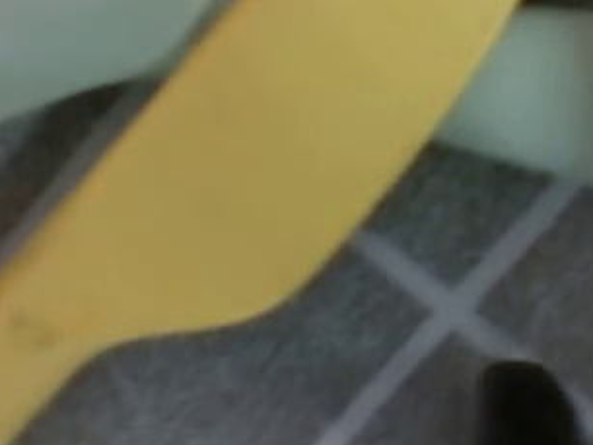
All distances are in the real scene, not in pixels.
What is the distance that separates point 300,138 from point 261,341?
1.20 inches

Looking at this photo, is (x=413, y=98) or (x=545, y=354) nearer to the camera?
(x=413, y=98)

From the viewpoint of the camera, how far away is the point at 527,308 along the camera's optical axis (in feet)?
0.408

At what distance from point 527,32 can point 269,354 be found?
4.5 centimetres

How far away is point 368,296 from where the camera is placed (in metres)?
0.126

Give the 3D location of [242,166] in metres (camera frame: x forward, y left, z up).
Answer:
(0.107, 0.005, 0.005)

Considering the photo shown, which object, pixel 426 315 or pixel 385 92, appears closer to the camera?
pixel 385 92

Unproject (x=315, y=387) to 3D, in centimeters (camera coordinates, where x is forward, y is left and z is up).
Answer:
(12.9, -0.2, -1.8)

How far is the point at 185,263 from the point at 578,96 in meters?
0.040

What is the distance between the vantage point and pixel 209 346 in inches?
5.07

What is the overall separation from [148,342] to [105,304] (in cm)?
1.8

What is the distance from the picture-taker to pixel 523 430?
0.099m

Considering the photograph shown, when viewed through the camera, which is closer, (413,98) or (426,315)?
(413,98)

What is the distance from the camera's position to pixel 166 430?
0.132m

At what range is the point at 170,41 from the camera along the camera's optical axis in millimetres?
107

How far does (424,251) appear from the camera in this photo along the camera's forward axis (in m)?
0.123

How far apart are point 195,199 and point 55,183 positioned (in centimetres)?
2.2

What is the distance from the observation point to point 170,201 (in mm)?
109

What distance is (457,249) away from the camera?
12.3cm

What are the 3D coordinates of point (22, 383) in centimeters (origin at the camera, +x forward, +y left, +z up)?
(11.6, 2.7, -1.6)
